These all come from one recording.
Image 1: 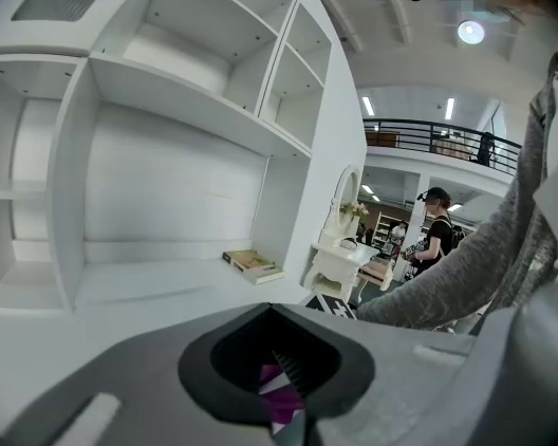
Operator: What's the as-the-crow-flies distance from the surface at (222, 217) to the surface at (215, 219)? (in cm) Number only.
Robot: 3.6
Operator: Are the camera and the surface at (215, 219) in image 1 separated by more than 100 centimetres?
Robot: no
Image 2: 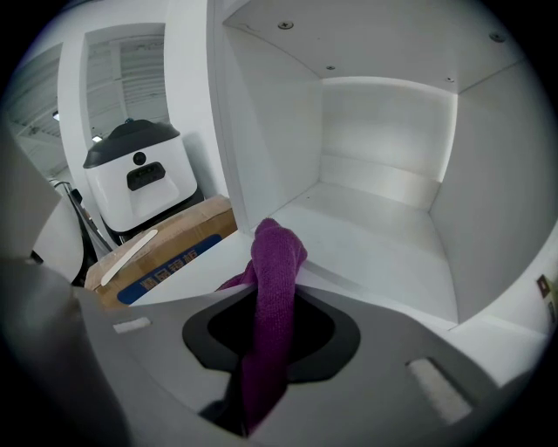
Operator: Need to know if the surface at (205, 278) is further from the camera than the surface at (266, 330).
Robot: yes
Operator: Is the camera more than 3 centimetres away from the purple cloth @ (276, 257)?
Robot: yes
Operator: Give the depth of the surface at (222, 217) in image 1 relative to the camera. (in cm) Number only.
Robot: 66.4
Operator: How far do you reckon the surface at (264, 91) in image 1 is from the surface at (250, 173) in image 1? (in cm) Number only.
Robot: 38.2
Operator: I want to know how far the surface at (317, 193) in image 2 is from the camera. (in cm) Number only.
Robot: 25.1
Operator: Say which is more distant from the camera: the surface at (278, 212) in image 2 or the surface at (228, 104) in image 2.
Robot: surface at (278, 212) in image 2
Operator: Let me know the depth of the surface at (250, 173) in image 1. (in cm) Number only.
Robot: 71.3
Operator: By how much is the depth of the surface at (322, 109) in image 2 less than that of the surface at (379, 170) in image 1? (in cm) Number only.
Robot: 343.5
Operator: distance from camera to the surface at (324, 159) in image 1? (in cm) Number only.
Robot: 113.7
